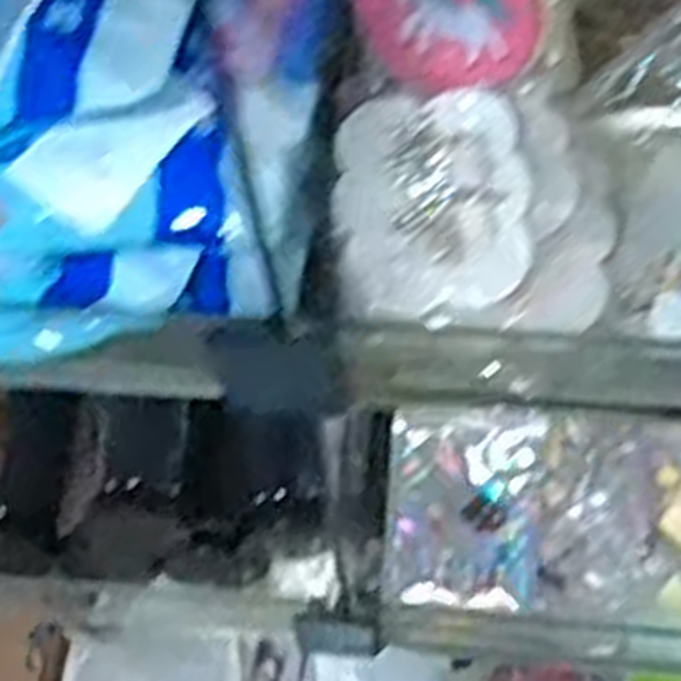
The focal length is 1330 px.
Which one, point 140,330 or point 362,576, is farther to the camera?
point 362,576

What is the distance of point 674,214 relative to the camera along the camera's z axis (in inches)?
18.66

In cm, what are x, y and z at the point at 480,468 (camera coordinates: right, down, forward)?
(6.6, 5.9, 62.6)

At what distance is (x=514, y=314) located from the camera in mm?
433

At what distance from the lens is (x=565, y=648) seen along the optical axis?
2.186 ft

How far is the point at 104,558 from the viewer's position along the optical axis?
0.69 m

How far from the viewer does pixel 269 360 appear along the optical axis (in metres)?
0.46

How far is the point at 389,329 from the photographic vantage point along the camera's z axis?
44.0 centimetres

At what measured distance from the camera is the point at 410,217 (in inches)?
17.77

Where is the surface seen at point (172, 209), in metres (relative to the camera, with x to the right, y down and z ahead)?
(-0.054, -0.042, 0.430)

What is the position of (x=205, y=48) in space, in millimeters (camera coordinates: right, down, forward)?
(-48, -103, 467)

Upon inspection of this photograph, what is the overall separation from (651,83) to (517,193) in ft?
0.24

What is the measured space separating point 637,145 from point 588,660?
29.8 centimetres

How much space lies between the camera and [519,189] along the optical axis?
0.45 meters

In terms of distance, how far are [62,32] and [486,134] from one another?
0.15 metres

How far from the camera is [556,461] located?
641mm

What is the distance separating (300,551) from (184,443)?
0.262 ft

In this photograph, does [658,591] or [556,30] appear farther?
[658,591]
